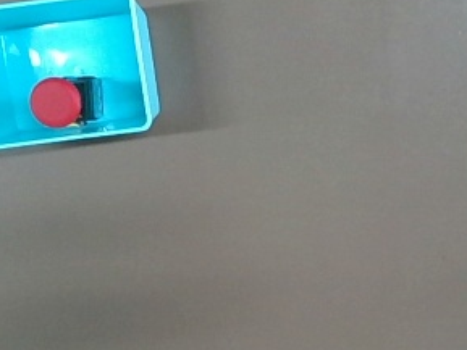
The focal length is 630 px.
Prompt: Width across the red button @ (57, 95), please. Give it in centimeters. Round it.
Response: Close to 4 centimeters.

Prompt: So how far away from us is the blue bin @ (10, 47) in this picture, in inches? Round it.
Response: 21 inches or so.

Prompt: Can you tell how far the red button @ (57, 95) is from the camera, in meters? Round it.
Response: 0.47 meters.

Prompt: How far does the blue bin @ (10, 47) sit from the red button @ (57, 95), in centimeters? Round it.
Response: It comes to 11 centimeters.

